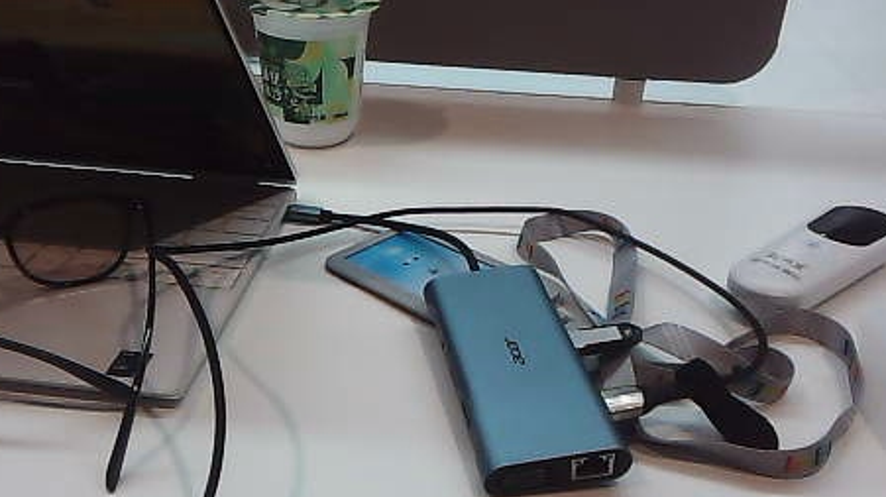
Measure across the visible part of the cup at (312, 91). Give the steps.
Actual size ≈ 9.5 cm
Edge pixels: (312, 4), (312, 146)
Size in the image = 146 − 4 = 142 px
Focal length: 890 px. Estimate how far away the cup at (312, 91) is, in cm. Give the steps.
Depth = focal length × actual size / size in the image = 890 × 9.5 / 142 = 59.5 cm
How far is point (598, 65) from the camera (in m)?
0.703
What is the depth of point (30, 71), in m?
0.445
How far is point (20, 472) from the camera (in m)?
0.332
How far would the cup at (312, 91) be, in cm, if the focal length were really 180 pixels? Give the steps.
Depth = focal length × actual size / size in the image = 180 × 9.5 / 142 = 12.0 cm
